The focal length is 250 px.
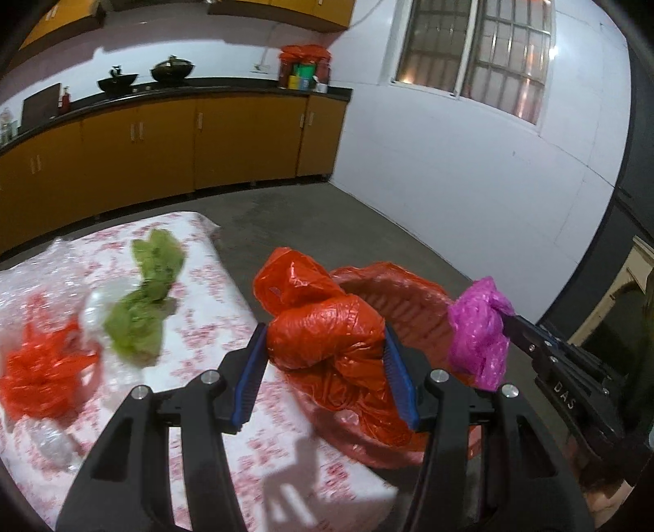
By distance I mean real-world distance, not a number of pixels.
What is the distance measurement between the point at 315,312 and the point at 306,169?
1.975 m

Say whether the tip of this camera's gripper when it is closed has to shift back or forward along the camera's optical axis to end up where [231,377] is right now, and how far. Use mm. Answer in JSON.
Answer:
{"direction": "back", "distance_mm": 54}

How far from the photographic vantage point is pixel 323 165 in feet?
6.497

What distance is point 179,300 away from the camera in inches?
10.30

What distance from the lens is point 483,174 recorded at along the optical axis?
1.117m

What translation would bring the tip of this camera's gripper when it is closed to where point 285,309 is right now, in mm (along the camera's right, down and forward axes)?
(-20, -14, -9)

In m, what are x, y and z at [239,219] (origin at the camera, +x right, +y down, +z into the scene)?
(-0.512, -0.283, 1.403)

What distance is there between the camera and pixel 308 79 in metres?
1.628

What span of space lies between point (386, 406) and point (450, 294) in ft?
4.150

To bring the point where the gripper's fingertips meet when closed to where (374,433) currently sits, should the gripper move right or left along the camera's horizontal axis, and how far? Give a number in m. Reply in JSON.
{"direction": "right", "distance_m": 0.025}

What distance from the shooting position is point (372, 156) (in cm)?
169.7

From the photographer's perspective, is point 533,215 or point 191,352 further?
point 533,215

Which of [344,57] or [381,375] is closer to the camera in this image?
[381,375]

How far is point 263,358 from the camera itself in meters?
0.101

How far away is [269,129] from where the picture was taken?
4.961ft

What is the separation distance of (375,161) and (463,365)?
1777 millimetres

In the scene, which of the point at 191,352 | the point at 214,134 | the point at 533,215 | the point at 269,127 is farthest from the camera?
the point at 269,127

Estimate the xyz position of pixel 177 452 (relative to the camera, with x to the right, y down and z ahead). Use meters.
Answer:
(-0.120, 0.148, 0.133)

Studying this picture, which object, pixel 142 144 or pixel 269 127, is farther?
pixel 269 127

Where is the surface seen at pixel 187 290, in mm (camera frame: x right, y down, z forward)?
(-173, 28, 277)

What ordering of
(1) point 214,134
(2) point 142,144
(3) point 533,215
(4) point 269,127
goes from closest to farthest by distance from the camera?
(3) point 533,215 → (2) point 142,144 → (1) point 214,134 → (4) point 269,127

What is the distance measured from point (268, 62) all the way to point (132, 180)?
1472 mm

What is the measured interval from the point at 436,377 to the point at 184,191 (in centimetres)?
174.8

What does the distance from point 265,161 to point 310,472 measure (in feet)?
5.988

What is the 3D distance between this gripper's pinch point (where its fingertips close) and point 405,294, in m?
0.277

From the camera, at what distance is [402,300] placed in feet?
1.261

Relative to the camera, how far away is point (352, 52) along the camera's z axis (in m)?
1.480
